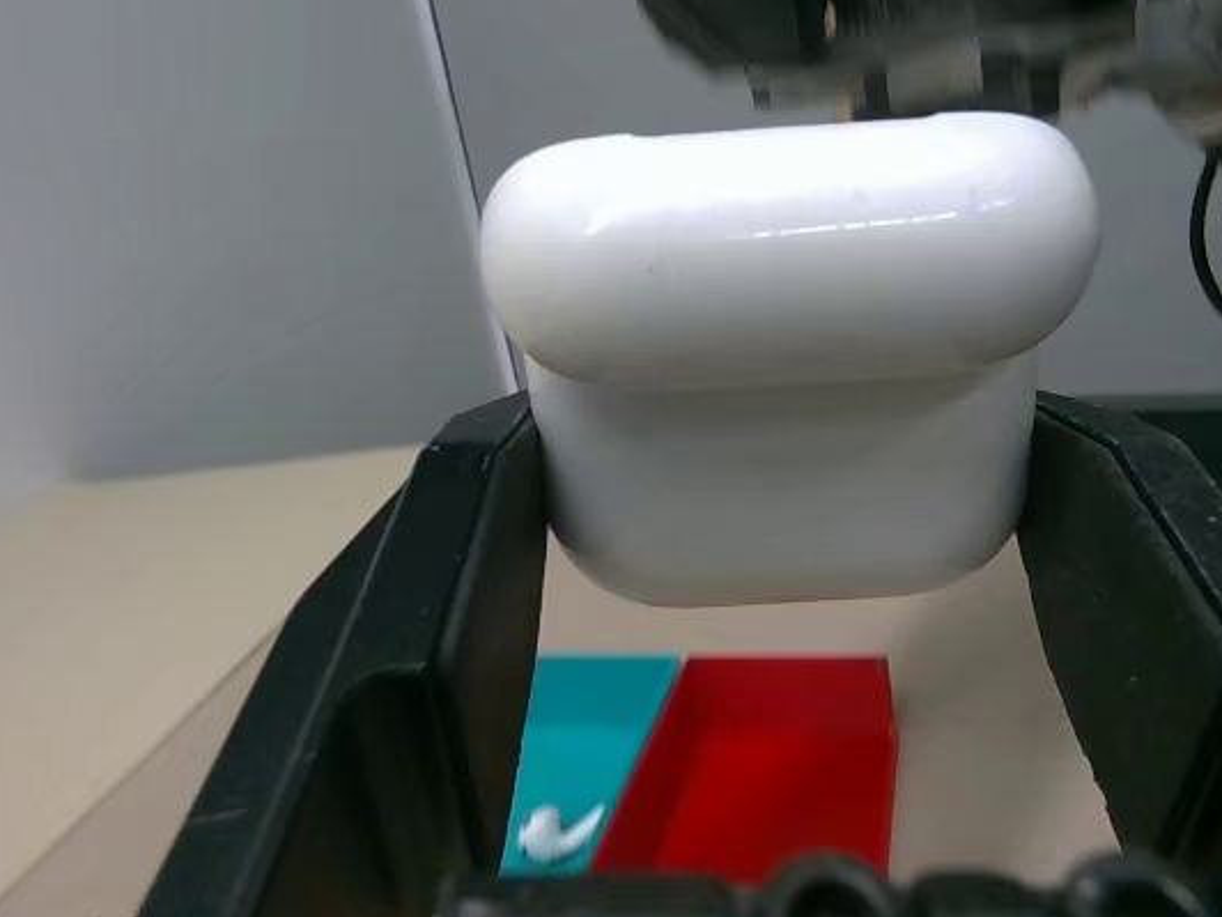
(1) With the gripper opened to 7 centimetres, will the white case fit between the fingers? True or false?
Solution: True
